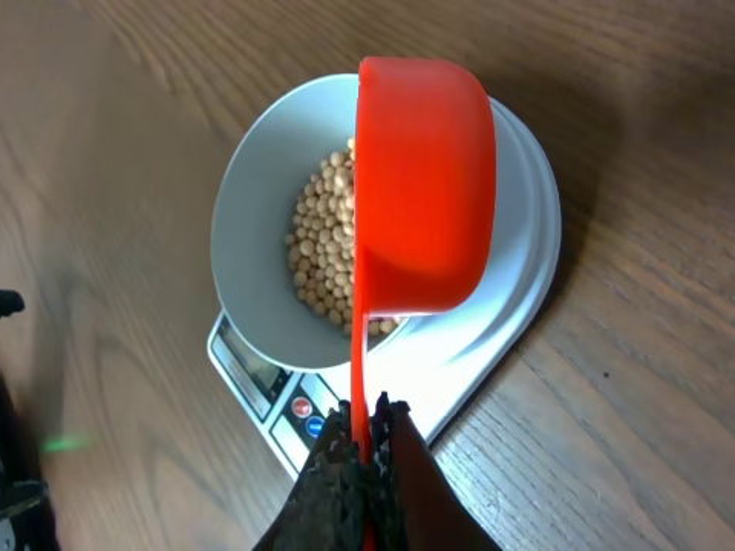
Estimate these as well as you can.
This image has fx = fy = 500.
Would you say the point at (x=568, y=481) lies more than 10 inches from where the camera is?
no
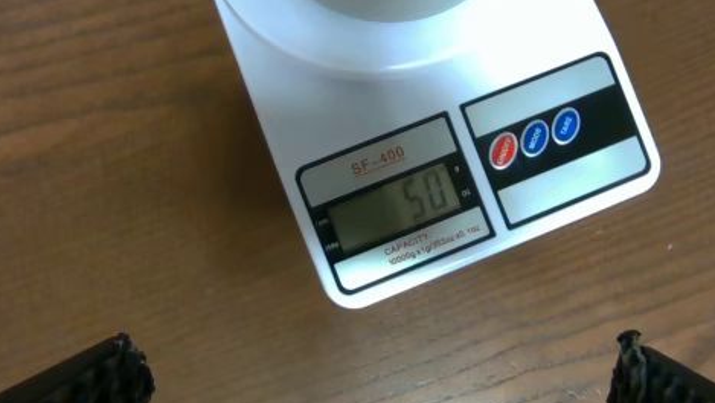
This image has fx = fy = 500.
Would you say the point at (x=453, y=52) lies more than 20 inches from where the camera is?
no
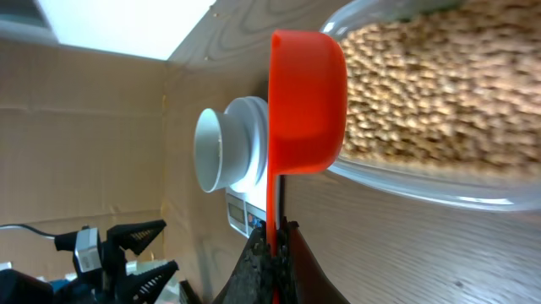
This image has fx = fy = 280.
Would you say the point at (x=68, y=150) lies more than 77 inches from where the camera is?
no
